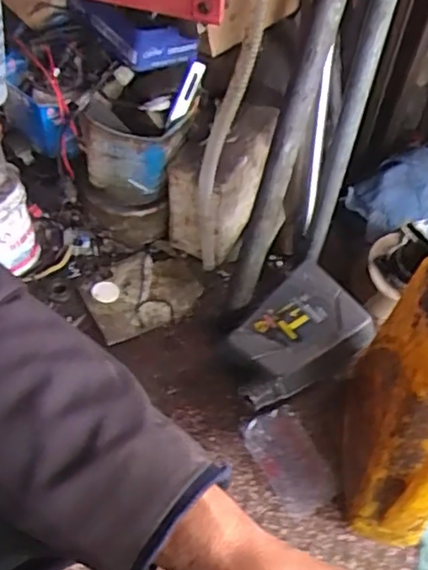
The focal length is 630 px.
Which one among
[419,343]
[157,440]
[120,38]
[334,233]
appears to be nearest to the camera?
[157,440]

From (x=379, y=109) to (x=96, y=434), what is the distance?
33.01 inches

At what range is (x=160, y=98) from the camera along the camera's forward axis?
0.815 m

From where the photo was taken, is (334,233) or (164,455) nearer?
(164,455)

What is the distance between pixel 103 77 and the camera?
79.8 cm

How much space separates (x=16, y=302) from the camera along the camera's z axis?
352mm

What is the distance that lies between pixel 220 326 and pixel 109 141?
0.911ft

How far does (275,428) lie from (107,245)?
35.9 cm

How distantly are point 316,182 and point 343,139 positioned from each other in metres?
0.113

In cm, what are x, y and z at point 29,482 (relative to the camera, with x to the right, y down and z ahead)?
(-9.5, 10.2, 31.9)

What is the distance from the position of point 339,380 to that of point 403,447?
0.764 feet

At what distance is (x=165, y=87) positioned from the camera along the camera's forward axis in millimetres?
811

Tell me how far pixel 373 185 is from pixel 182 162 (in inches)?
11.89

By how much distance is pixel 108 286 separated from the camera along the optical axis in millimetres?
886

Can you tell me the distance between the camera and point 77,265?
0.899 m

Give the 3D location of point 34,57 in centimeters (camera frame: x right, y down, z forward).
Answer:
(-22.5, -28.6, 79.9)

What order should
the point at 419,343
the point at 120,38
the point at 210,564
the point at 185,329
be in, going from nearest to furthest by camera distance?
the point at 210,564, the point at 419,343, the point at 120,38, the point at 185,329

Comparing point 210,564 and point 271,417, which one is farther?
point 271,417

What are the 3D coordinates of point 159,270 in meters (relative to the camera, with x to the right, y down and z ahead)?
(-0.079, -0.020, 0.911)

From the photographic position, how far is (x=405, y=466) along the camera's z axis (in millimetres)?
612

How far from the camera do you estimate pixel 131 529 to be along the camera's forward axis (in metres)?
0.297

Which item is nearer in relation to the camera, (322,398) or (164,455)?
(164,455)

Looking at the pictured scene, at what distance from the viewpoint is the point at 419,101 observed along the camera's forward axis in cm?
103.7
